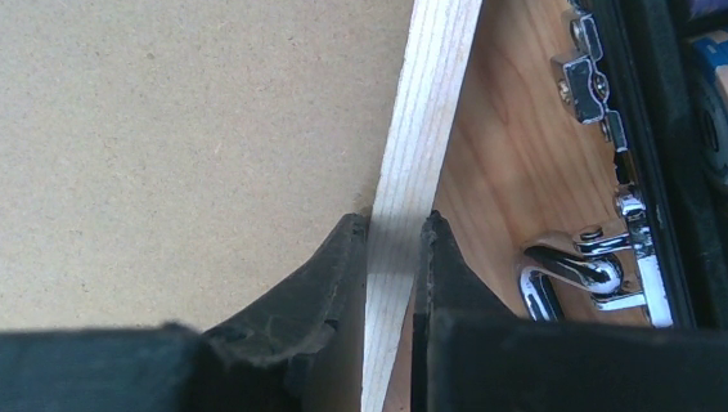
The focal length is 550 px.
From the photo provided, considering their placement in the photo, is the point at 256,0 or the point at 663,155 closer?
the point at 663,155

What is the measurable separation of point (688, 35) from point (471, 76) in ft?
0.177

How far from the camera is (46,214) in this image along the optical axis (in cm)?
18.0

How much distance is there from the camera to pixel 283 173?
0.162m

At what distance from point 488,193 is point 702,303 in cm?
6.0

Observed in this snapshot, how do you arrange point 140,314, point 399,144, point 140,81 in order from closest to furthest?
point 399,144
point 140,81
point 140,314

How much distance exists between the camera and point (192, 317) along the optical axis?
18.7 cm

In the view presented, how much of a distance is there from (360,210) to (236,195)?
0.038 meters

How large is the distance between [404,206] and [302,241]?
42 millimetres

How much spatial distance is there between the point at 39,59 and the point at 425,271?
0.419 feet

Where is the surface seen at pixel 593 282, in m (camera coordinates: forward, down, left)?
(0.126, 0.018, -0.054)

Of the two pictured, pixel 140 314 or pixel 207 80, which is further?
pixel 140 314

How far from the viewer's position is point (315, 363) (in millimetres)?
76

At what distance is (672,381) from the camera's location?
31 mm

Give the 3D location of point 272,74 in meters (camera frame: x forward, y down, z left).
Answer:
(0.150, -0.036, 0.025)

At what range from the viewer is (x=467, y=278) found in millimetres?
98

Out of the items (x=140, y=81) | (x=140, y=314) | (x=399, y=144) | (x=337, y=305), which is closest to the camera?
(x=337, y=305)

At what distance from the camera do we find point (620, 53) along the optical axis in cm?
9.7

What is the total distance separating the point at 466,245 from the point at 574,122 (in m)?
0.047

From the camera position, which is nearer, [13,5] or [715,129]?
[715,129]

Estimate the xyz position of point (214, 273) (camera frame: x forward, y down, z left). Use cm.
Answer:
(17.9, 2.1, 4.6)

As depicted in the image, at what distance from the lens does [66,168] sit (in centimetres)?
17.2

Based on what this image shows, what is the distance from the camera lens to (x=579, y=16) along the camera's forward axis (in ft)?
0.331
